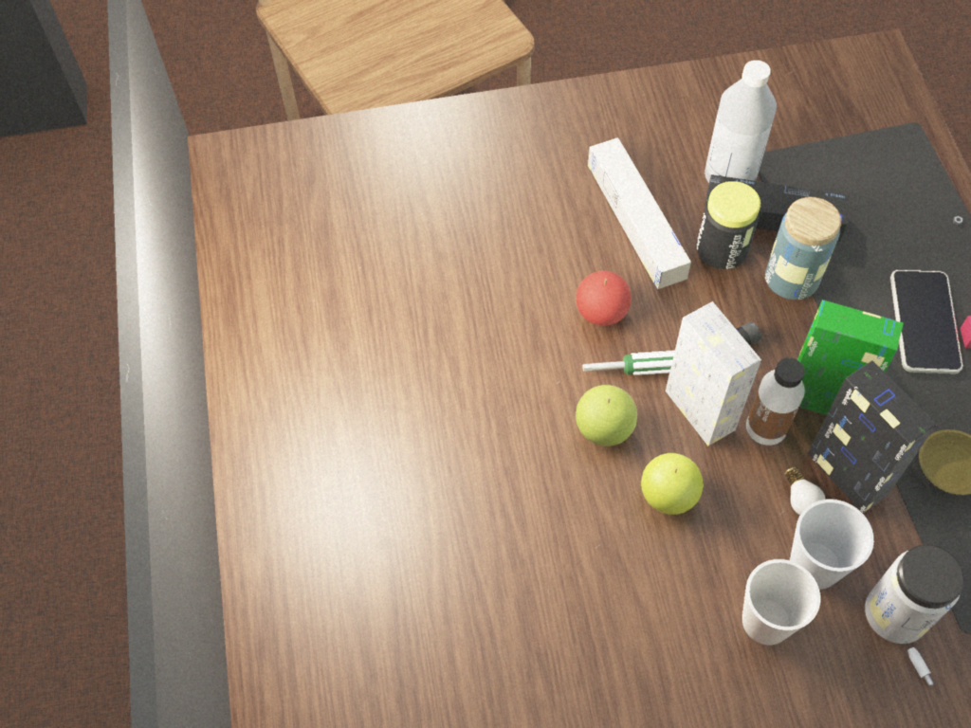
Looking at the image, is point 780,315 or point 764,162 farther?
point 764,162

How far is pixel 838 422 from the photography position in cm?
125.7

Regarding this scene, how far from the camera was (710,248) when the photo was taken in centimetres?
145.2

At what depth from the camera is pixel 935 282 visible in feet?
4.772

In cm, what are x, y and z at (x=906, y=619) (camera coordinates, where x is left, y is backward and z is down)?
(-41.9, -118.0, 25.5)

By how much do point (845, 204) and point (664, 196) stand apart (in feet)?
0.743

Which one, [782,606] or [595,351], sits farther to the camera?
[595,351]

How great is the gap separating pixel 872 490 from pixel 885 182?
47.4 cm

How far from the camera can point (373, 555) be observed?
4.277 feet

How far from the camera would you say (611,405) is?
4.324ft

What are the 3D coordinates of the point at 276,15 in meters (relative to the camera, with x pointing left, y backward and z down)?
(0.420, -2.378, -0.701)

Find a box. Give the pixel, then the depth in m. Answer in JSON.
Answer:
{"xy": [638, 213], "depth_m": 1.480}

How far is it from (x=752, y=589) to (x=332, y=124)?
32.90 inches

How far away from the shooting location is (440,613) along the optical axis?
1.269 m

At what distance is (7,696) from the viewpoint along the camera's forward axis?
2170 mm

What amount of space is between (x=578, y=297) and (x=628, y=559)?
1.054ft

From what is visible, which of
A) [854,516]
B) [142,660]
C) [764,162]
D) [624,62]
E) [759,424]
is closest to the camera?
[142,660]

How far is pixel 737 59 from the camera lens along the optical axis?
1.657 meters
